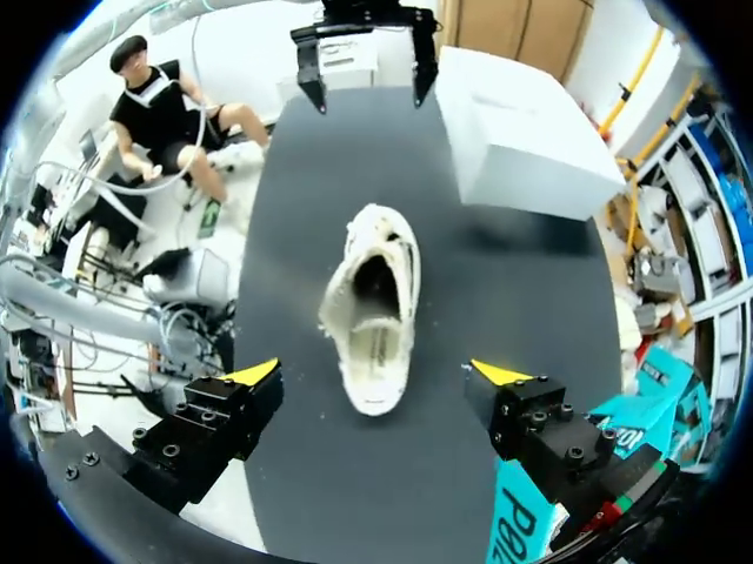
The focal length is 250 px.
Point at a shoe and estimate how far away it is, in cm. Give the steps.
Location: (367, 311)
Opposite edges: (321, 304), (414, 314)
Size in the image = √((414 − 321)² + (314 − 304)²) = 94 px
True size ≈ 9.2 cm
Depth = focal length × true size ÷ size in the image = 250 × 9.2 ÷ 94 = 24.5 cm
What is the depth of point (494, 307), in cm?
32.9
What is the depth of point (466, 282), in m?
0.342
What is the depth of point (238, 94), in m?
1.111
